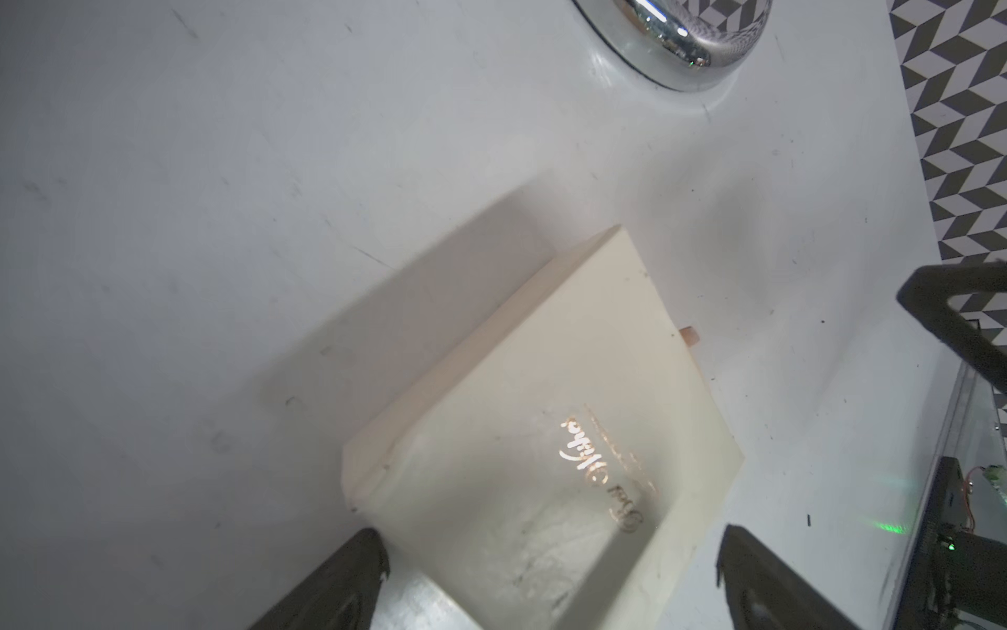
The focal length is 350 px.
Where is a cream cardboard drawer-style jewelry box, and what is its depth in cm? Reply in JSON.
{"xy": [543, 471], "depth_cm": 8.8}
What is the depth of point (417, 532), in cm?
7.3
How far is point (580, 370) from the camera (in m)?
0.097
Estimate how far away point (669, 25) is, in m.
0.158
